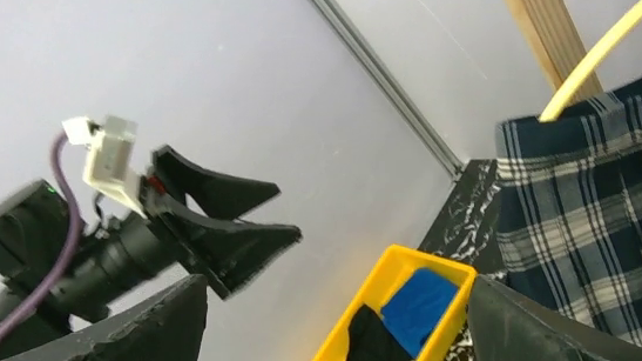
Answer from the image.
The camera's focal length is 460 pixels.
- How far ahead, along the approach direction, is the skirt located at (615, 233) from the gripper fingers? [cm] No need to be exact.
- I'd say 16 cm.
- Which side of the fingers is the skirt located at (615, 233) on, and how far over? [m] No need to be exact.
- 0.23 m right to line up with the skirt located at (615, 233).
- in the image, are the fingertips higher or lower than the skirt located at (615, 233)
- The fingertips are lower in the image.
